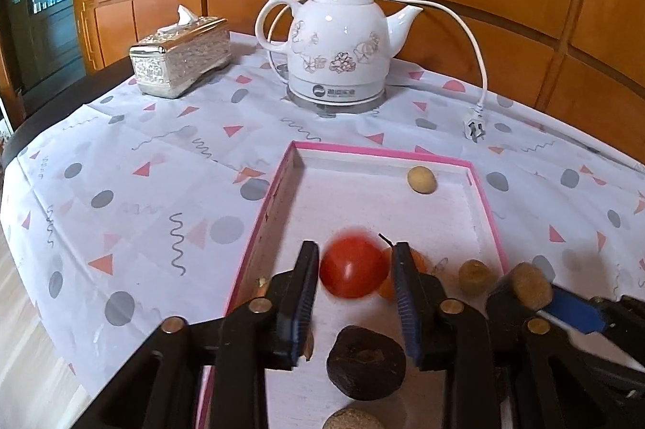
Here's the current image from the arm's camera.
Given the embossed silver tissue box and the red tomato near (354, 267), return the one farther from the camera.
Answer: the embossed silver tissue box
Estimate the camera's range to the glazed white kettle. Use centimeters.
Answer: 34.1 cm
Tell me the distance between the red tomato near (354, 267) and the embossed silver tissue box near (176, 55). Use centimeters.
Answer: 45.2 cm
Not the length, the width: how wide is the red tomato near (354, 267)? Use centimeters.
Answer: 2.6 cm
